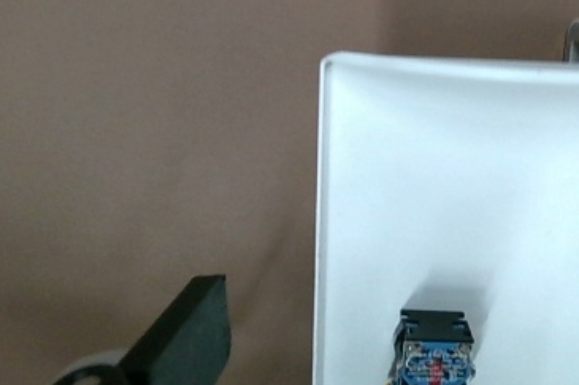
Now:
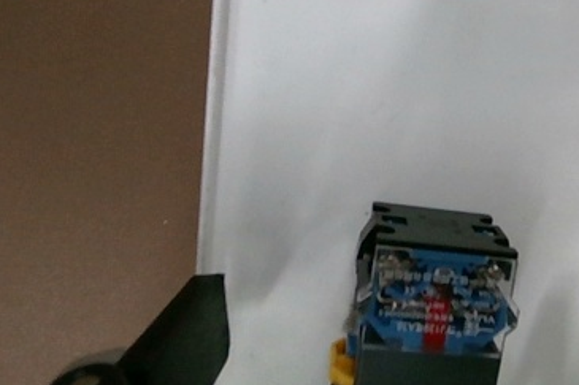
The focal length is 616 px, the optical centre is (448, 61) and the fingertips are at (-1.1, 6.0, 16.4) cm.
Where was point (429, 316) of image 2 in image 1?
[432, 373]
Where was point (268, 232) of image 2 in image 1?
[348, 330]
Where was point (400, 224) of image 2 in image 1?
[415, 325]
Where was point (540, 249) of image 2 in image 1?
[488, 334]
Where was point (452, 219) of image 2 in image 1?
[443, 318]
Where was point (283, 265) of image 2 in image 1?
[356, 348]
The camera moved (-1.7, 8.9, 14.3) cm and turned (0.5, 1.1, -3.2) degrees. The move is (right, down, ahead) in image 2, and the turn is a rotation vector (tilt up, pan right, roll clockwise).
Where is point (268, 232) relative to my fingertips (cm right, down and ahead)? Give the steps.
Same point in image 1: (348, 330)
Lens distortion: small
With the camera's turn undone = (348, 330) rotated by (-0.5, -1.1, 3.2) degrees = (320, 331)
Parallax in y = 331 - 232 = 99 px
Pixels from centre = 331 - 61 = 270 px
Depth = (focal length * move down - pixels from centre * move ahead) / parallax = (616 * 8.9 - 270 * 14.3) / 99 = (5482.4 - 3861) / 99 = 1621.4 / 99 = 16.4 cm
Right of the camera = (x - centre x) * depth / focal length = (268 - 448) * 16.4 / 616 = -4.8 cm
Down from the camera = (y - centre y) * depth / focal length = (232 - 61) * 16.4 / 616 = 4.6 cm
From the fingertips = (right, down, depth) - fingertips = (-4.8, 4.6, 16.4) - (-1.1, 6.0, 16.4) = (-3.7, -1.4, 0.0) cm
Between the fingers? maybe
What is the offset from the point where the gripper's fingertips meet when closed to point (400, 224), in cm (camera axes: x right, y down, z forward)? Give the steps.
Same point in image 1: (415, 325)
Lens distortion: small
With the camera's turn undone = (415, 325) rotated by (-0.5, -1.1, 3.2) degrees = (388, 329)
Parallax in y = 329 - 224 = 105 px
Pixels from centre = 329 - 61 = 268 px
Depth = (focal length * move down - pixels from centre * move ahead) / parallax = (616 * 8.9 - 268 * 14.3) / 105 = (5482.4 - 3832.4) / 105 = 1650 / 105 = 15.7 cm
Right of the camera = (x - centre x) * depth / focal length = (400 - 448) * 15.7 / 616 = -1.2 cm
Down from the camera = (y - centre y) * depth / focal length = (224 - 61) * 15.7 / 616 = 4.2 cm
From the fingertips = (right, down, depth) - fingertips = (-1.2, 4.2, 15.7) - (-1.1, 6.0, 16.4) = (-0.1, -1.8, -0.7) cm
Between the fingers? no
